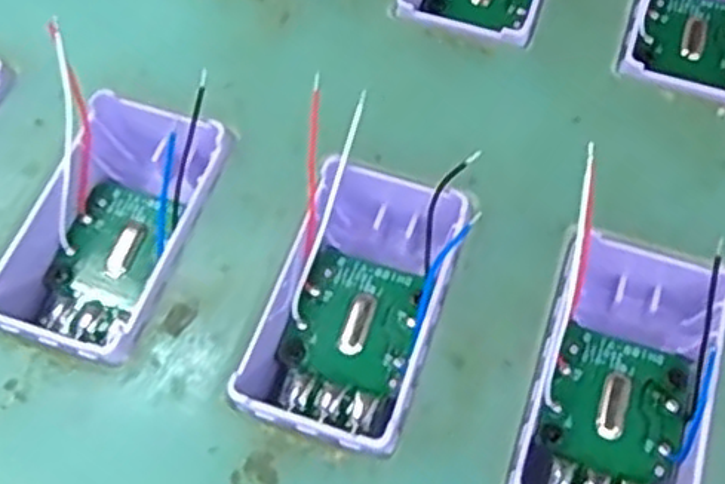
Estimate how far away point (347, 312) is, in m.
0.10
